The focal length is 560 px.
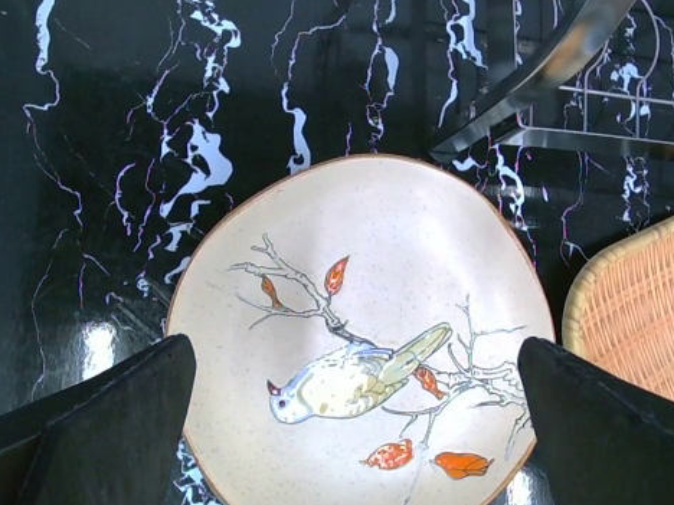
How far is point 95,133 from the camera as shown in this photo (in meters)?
0.318

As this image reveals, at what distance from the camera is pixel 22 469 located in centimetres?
7.4

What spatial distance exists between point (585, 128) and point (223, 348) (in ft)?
0.942

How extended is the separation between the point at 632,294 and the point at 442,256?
161mm

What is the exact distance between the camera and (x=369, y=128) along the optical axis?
35.3 cm

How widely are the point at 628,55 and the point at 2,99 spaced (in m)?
0.406

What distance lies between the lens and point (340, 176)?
0.279 metres

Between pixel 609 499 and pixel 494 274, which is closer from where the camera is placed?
pixel 609 499

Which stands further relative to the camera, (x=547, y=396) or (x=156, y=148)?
(x=156, y=148)

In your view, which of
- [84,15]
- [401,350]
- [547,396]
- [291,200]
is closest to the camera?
[547,396]

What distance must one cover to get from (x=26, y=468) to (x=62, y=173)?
10.64 inches

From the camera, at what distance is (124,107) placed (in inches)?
12.72

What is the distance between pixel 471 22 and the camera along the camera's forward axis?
0.377 m

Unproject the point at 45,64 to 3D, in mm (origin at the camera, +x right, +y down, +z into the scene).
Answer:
(-158, -102, 316)

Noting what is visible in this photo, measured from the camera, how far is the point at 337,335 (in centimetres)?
29.1

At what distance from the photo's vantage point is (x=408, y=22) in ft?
1.202

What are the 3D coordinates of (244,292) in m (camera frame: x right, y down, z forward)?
(-0.045, 0.020, 0.277)

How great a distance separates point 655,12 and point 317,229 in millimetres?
325

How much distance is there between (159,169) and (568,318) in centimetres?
26.3

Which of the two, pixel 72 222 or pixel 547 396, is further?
pixel 72 222

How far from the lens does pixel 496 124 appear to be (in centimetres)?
30.0

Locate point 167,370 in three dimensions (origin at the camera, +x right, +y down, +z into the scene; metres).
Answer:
(-0.038, 0.027, 0.128)

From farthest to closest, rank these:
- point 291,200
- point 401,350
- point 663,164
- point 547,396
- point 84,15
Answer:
point 663,164
point 84,15
point 401,350
point 291,200
point 547,396
